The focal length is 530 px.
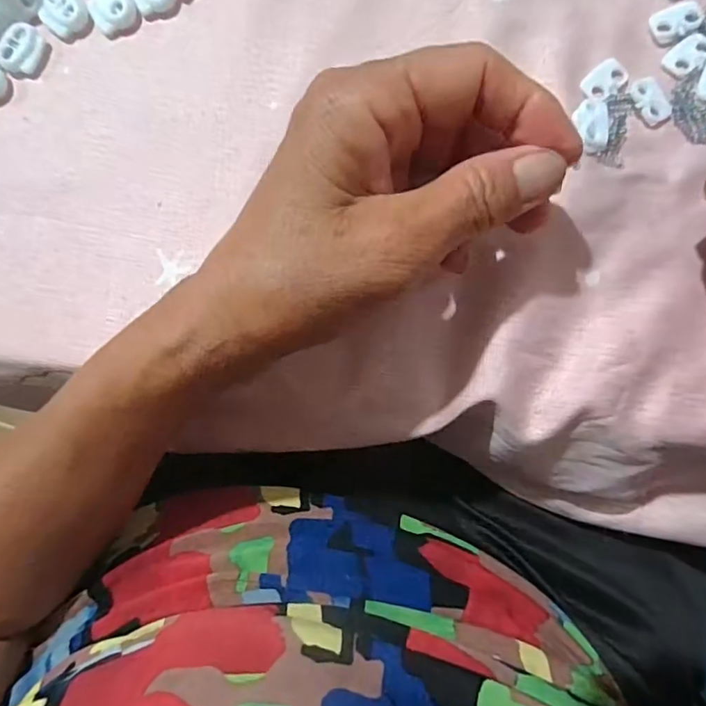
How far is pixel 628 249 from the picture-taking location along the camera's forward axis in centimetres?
21.0

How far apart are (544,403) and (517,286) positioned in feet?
0.15

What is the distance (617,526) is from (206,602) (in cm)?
19.7

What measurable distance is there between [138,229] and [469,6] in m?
0.17

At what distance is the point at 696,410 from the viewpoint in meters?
0.21

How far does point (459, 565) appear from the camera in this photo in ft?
0.77

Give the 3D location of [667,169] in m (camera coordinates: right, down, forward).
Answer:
(0.124, -0.073, 0.209)

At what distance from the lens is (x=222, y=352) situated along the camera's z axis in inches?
6.30

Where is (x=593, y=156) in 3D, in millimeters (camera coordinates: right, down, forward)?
(95, -78, 209)

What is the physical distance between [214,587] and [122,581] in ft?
0.16

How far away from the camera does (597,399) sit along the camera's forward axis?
20.4 cm

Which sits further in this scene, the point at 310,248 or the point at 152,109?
the point at 152,109

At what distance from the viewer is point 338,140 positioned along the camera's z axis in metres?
0.15

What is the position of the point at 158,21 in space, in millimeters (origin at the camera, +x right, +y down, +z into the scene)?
(-86, -147, 231)

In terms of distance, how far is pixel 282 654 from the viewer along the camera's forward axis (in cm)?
16.9

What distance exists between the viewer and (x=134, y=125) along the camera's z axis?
0.753 feet

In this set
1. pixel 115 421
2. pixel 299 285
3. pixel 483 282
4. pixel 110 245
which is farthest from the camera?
pixel 110 245

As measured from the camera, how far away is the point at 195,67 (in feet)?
0.76

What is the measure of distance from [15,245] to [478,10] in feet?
0.73

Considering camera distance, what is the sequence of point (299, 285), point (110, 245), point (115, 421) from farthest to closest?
1. point (110, 245)
2. point (115, 421)
3. point (299, 285)

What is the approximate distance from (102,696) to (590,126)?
25.7cm

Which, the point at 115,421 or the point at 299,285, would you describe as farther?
the point at 115,421
